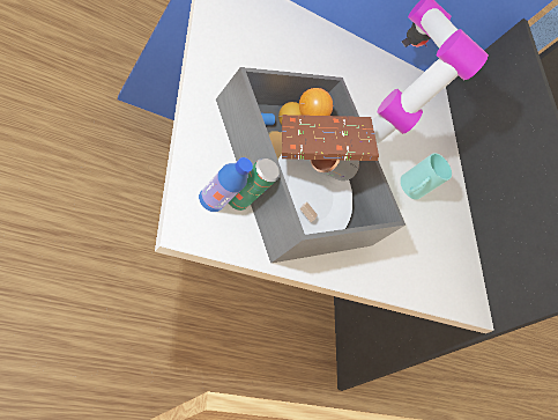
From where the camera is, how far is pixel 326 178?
1.305 m

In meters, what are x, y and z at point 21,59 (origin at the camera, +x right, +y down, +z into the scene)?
(-0.837, -0.489, 1.853)

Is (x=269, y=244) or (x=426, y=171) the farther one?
(x=426, y=171)

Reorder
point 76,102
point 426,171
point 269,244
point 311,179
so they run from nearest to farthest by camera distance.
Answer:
point 269,244, point 311,179, point 426,171, point 76,102

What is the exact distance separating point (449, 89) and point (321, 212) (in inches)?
33.20

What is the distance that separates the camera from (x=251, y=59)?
139.7cm

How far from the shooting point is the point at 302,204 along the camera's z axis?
1.244 metres

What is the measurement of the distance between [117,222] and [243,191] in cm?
79.8

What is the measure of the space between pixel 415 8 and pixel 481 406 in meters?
1.636

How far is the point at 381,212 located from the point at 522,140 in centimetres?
53.0

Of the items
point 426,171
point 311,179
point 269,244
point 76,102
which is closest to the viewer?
point 269,244

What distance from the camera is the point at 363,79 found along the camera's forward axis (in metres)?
1.621

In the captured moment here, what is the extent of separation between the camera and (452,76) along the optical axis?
1182mm

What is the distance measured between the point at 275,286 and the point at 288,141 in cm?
91.5

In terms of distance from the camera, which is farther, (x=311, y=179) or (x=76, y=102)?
(x=76, y=102)

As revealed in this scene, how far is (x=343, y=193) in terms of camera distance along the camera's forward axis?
1317 millimetres

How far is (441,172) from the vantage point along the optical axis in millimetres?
1473

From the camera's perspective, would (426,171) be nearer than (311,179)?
No

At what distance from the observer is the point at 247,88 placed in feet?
3.827

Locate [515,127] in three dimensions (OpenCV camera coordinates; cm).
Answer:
(66.9, -23.1, 154.4)

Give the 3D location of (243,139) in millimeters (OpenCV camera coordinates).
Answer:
(-76, -150, 1194)

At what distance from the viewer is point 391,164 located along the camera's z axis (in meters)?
1.509

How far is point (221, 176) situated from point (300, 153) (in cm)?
18.4
